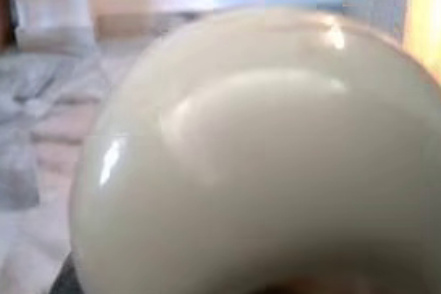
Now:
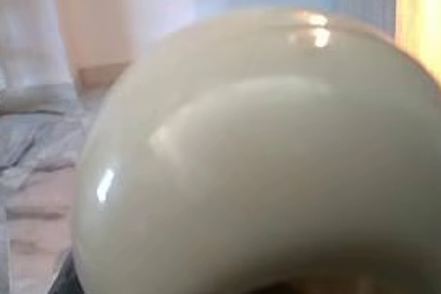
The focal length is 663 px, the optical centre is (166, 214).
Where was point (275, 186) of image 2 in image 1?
moved
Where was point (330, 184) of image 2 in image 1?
moved
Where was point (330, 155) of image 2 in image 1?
moved
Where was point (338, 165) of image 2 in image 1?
moved
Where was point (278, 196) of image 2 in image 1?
moved
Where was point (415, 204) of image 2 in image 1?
on the gripper
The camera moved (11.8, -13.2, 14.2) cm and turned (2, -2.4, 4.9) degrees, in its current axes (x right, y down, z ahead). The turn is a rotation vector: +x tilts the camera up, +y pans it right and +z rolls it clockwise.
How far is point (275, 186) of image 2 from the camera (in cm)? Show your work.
Same point in image 1: it moved, so can't triangulate
Depth ≈ 6.2 cm
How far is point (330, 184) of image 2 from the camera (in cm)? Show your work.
Same point in image 1: it moved, so can't triangulate
Depth ≈ 6.2 cm
